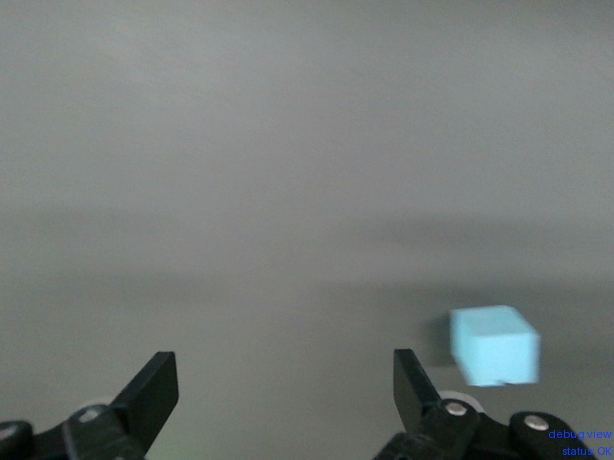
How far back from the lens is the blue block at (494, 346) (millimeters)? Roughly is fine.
Approx. 362 mm

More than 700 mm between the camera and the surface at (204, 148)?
No

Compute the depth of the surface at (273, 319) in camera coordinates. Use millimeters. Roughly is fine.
Approx. 436 mm

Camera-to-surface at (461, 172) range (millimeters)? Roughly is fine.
Approx. 381 mm

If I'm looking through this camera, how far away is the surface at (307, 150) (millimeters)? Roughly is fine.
Approx. 384 mm

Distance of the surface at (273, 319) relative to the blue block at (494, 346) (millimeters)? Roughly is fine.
Approx. 236 mm

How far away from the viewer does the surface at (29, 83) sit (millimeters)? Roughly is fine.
Approx. 382 mm

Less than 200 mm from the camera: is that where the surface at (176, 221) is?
No

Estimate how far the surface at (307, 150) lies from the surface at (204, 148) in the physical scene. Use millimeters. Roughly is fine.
Approx. 109 mm

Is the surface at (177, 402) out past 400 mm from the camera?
No

